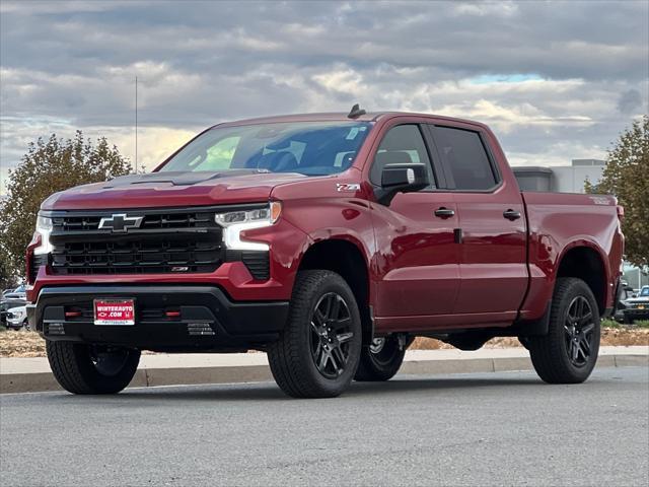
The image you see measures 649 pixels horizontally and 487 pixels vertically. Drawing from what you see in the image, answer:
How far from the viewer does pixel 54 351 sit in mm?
11438

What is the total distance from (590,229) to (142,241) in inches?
191

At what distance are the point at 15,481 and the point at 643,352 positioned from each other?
15.1 metres

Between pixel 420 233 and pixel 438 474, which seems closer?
pixel 438 474

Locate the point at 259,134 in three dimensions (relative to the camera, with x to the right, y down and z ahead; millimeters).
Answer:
(-535, -892, 11945)

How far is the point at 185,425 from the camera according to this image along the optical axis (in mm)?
9086

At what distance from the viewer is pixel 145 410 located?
1013 cm

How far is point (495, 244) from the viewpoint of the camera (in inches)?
482

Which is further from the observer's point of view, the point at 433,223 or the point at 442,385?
the point at 442,385

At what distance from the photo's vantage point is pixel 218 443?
816 cm

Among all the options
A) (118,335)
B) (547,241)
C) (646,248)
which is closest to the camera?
(118,335)

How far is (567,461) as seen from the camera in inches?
304

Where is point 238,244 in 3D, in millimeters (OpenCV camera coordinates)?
(-591, 3, 10078)

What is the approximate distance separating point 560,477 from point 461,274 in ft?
15.8

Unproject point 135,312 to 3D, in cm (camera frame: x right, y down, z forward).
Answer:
(-132, 48, 1018)

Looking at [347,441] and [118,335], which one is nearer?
[347,441]

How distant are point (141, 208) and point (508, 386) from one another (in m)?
4.61

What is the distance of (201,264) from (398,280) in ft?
5.81

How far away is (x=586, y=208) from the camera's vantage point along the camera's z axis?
529 inches

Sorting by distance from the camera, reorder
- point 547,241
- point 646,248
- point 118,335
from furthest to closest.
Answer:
point 646,248 → point 547,241 → point 118,335

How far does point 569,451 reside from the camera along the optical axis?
809 cm

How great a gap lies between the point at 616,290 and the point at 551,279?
4.59 feet

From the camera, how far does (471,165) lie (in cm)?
1257
